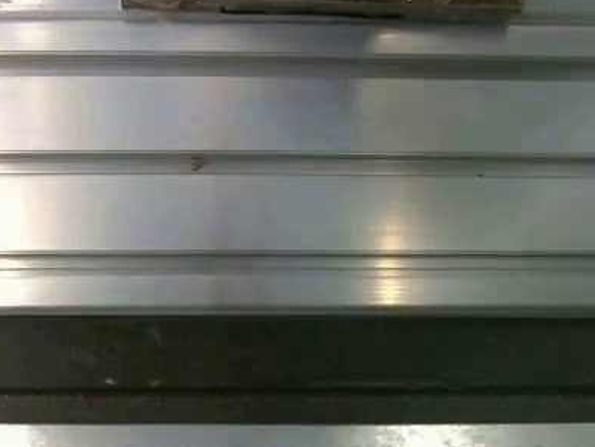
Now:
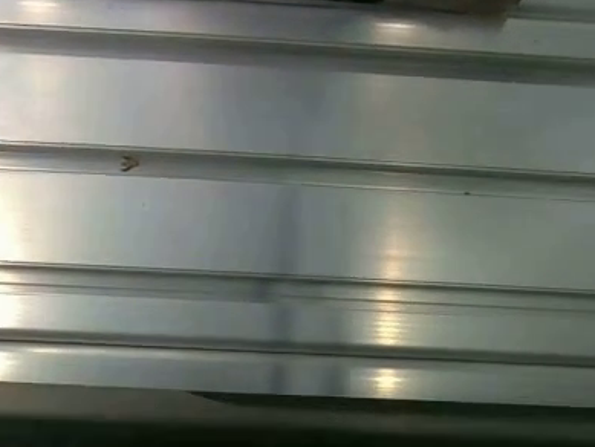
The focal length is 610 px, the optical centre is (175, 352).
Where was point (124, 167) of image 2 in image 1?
[194, 167]
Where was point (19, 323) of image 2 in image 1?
[112, 300]
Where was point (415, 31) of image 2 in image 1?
[433, 40]
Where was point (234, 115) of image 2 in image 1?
[284, 119]
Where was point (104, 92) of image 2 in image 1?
[175, 105]
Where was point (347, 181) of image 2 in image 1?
[379, 170]
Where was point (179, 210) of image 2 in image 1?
[240, 201]
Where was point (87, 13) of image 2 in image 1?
[157, 38]
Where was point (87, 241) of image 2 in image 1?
[165, 229]
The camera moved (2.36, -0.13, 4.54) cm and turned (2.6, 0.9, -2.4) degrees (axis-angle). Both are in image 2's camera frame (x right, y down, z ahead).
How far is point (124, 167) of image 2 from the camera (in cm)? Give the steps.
Same point in image 1: (194, 167)
Lens distortion: small
Without the rotation = (194, 167) rotated by (-2.6, -0.9, 2.4) degrees = (191, 198)
Disparity in x = 191 - 124 = 67 px
Pixels from centre = 191 - 175 = 16 px
Depth = (focal length * move right - pixels from centre * move ahead) / disparity = (610 * 2.36 - 16 * 4.54) / 67 = (1439.6 - 72.64) / 67 = 1366.96 / 67 = 20.4 cm
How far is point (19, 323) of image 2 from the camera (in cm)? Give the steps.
Same point in image 1: (112, 300)
Lens distortion: small
Without the rotation = (112, 300) rotated by (-2.6, -0.9, 2.4) degrees = (104, 325)
Disparity in x = 104 - 19 = 85 px
Pixels from centre = 104 - 175 = -71 px
Depth = (focal length * move right - pixels from centre * move ahead) / disparity = (610 * 2.36 - (-71) * 4.54) / 85 = (1439.6 - (-322.34)) / 85 = 1761.94 / 85 = 20.7 cm
